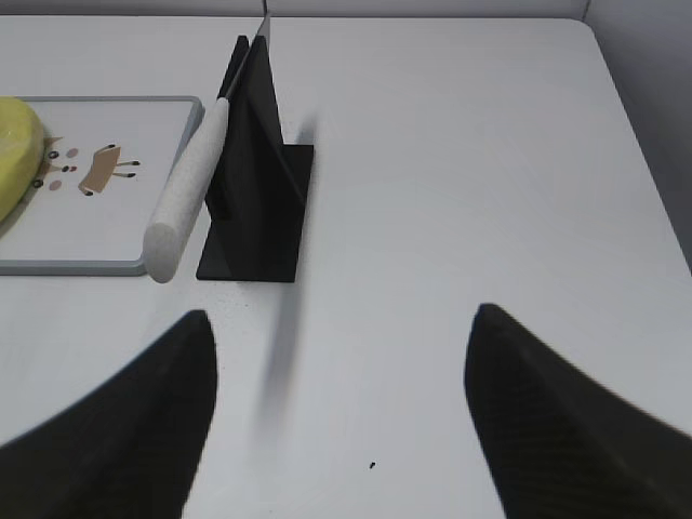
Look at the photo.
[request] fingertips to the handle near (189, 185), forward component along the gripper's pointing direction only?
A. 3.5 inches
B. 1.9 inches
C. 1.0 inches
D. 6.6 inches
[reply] D
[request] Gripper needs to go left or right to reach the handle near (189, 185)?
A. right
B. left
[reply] B
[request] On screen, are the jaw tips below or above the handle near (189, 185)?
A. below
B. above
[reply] A
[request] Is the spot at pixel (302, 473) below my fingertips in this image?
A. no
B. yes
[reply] B
